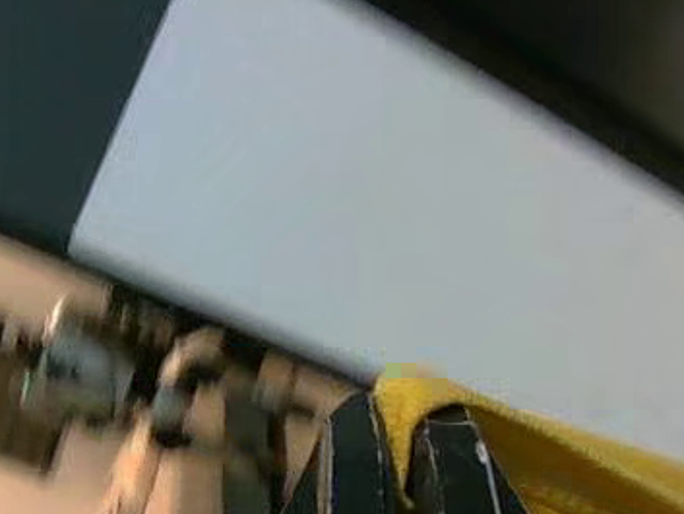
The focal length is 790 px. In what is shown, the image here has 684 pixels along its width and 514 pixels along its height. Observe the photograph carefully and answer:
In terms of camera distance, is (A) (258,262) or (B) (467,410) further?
(A) (258,262)

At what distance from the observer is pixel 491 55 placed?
0.875 metres

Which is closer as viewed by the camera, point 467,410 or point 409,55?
point 467,410

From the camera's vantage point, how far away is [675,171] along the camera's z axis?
2.978 ft

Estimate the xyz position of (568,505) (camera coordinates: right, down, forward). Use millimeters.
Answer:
(30, 33, 102)

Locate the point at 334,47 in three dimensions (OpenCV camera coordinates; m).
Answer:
(-0.009, -0.221, 0.850)

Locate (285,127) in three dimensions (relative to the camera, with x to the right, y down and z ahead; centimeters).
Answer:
(-6.2, -14.1, 87.2)

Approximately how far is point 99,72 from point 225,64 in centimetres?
13.0

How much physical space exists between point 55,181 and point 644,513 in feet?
2.786

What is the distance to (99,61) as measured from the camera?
82.3cm

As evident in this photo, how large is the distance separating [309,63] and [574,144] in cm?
31.3

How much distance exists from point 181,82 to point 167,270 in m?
0.216

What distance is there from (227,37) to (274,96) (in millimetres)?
76

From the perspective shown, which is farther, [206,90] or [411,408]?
[206,90]

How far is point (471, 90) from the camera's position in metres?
0.880

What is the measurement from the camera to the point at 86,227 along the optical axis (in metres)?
0.883

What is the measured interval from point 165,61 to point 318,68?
0.160 m

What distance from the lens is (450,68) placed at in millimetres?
868

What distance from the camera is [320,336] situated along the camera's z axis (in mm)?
973

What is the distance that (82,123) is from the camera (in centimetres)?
84.4

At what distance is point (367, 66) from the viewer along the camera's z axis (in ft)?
2.825
